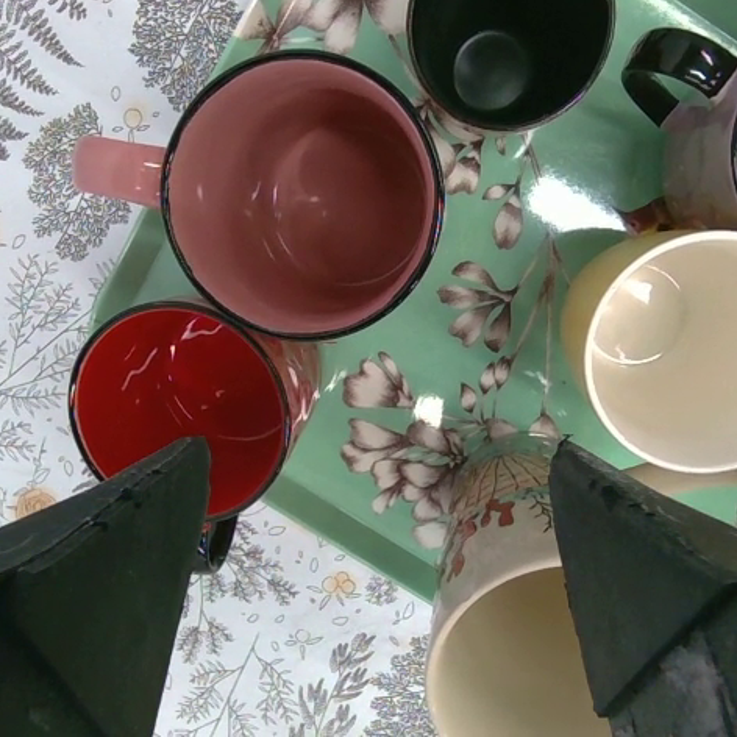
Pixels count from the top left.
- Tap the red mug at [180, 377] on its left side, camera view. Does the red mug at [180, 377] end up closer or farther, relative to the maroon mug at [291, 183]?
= closer
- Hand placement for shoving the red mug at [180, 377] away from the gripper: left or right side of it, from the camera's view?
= right
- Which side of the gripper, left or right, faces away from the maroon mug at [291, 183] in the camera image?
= right
